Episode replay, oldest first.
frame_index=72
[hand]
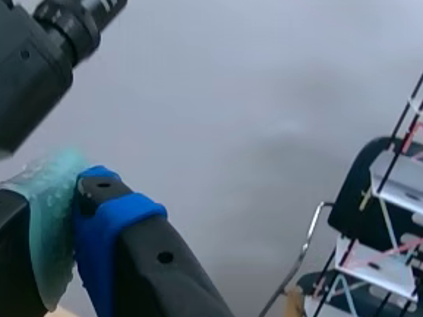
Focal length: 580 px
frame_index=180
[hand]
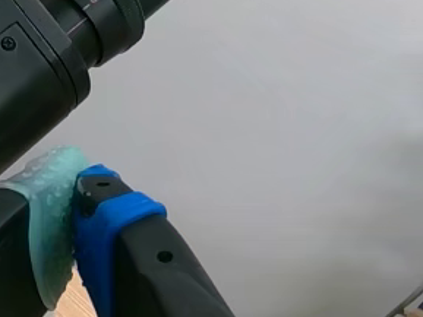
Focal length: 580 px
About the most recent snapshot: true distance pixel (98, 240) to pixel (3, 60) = 0.08 m
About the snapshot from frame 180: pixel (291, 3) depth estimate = 1.02 m
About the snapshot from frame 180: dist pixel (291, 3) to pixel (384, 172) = 0.44 m
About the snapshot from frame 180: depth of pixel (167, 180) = 1.22 m
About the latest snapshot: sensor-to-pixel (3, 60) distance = 0.16 m
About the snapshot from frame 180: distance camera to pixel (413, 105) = 1.17 m
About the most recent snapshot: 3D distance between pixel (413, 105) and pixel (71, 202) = 1.13 m
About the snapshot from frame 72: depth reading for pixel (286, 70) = 1.28 m
